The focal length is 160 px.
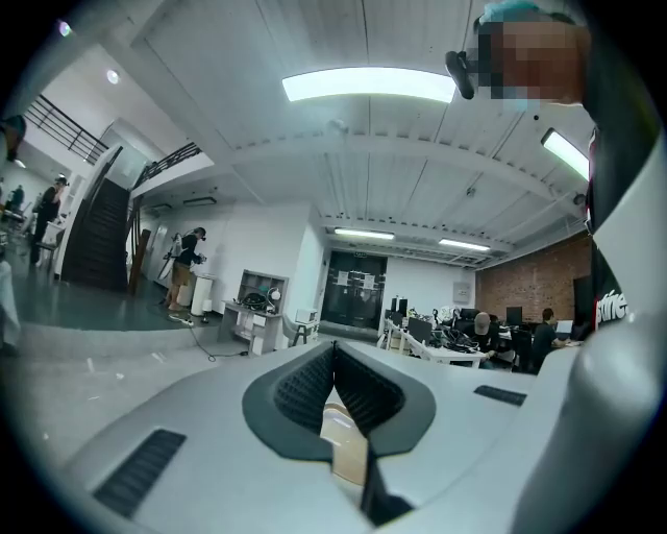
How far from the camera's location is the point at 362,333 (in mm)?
5040

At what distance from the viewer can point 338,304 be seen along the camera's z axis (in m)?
5.364

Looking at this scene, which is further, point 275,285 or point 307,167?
point 275,285

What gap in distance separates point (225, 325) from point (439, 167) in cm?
431.3

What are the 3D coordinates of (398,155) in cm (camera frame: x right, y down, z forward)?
(86.2, -149.1, 179.9)

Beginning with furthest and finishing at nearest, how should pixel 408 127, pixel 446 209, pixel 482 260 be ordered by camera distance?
pixel 482 260 > pixel 446 209 > pixel 408 127

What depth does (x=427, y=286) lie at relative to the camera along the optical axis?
5049 millimetres

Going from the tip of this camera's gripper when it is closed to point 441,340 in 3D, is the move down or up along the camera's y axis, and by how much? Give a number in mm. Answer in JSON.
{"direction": "down", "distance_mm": 832}

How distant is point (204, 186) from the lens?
2.913 meters

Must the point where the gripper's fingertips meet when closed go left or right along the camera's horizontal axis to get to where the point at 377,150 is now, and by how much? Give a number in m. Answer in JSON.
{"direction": "right", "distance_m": 0.497}

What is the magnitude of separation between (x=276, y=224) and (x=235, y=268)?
129.7cm

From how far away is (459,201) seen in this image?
91.63 inches

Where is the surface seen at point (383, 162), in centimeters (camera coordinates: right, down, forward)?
(68.7, -148.3, 196.6)

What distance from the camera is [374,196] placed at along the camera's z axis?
9.165ft

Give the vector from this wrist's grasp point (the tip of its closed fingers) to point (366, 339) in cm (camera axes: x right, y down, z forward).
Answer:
(102.3, 233.2, 472.8)

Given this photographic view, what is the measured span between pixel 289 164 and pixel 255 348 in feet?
9.901

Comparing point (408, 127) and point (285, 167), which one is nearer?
point (408, 127)

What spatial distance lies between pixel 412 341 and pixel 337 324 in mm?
3563

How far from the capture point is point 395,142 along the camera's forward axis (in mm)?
1532

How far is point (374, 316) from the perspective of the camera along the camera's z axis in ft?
16.828

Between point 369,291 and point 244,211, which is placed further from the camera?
point 369,291

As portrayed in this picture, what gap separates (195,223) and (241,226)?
6.268 ft

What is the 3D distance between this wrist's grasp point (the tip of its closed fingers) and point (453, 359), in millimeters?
1794

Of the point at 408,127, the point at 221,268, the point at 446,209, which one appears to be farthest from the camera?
the point at 221,268

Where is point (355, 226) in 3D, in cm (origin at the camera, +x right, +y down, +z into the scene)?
(52.4, -97.5, 381.4)

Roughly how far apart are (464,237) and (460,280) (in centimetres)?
239.1

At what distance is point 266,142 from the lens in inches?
70.82
